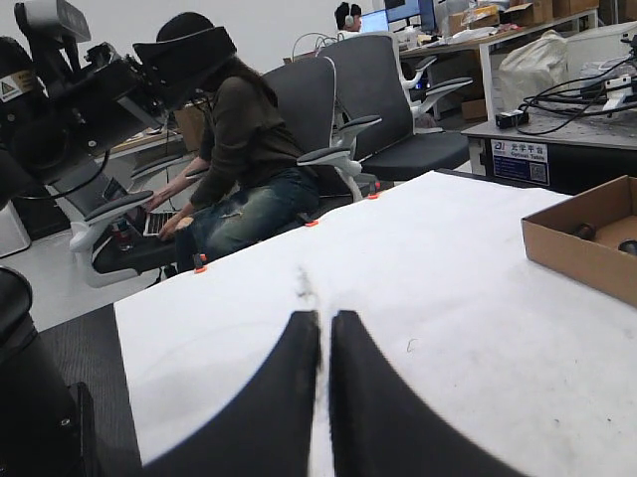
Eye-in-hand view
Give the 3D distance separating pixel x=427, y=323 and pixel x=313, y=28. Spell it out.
Four thousand ten millimetres.
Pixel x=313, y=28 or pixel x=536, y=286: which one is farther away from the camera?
Pixel x=313, y=28.
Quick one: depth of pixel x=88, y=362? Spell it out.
Six hundred two millimetres.
